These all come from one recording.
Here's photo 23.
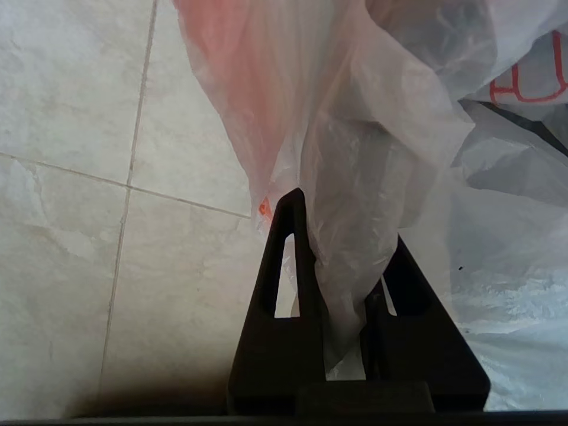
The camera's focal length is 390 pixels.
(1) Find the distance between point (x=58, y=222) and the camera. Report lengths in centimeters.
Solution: 40.7 centimetres
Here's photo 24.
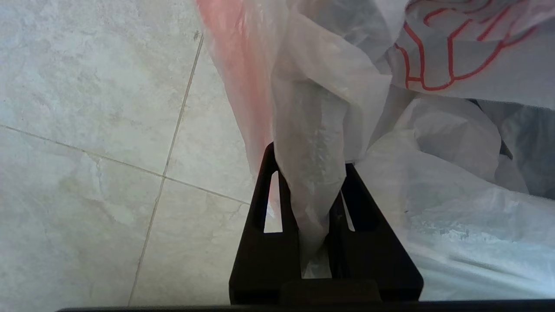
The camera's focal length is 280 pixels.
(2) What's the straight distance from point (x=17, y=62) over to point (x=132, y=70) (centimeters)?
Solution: 12.5 centimetres
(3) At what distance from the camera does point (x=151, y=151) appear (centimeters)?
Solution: 37.4 centimetres
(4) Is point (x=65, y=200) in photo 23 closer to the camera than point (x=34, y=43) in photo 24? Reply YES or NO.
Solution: NO
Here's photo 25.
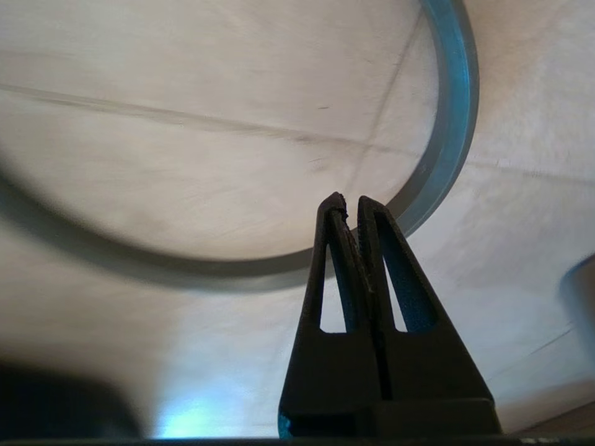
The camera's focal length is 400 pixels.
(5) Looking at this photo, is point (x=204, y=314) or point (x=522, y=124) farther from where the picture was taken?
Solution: point (x=204, y=314)
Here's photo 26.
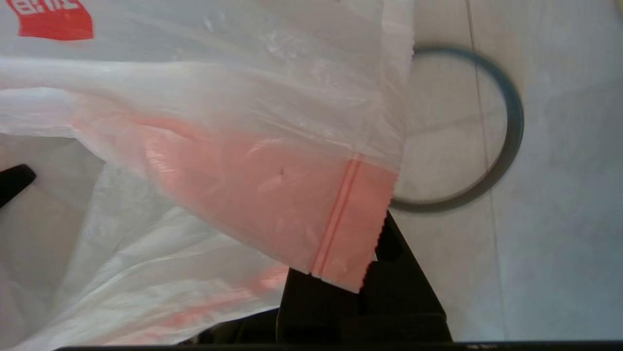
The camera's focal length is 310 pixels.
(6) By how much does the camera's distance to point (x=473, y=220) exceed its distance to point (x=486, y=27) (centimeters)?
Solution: 10.7 centimetres
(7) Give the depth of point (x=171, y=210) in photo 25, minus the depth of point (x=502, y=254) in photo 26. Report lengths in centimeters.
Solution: -25.6 centimetres
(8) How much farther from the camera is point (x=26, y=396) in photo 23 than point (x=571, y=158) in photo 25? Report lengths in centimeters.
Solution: 31.0 centimetres
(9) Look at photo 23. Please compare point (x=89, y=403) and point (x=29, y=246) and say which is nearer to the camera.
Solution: point (x=29, y=246)
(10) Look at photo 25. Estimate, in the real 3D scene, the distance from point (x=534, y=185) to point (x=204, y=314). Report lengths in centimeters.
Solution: 28.1 centimetres
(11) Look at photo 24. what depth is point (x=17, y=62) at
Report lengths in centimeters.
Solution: 31.9 centimetres
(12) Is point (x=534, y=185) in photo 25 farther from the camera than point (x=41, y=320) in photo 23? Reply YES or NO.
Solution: NO
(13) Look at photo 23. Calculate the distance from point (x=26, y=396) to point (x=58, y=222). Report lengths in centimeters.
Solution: 31.1 centimetres
